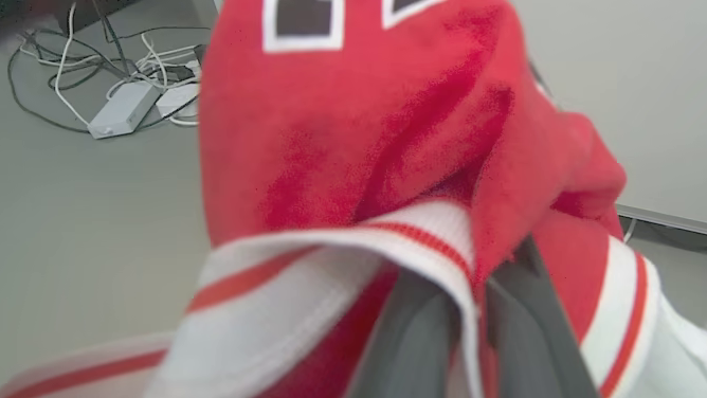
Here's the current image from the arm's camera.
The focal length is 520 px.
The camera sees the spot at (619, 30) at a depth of 20.5 inches.
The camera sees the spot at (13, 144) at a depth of 52.4 inches.
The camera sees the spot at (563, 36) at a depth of 22.2 inches.
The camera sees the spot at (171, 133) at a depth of 48.3 inches.
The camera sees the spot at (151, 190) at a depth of 42.6 inches.
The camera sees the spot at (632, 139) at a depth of 23.6 inches.
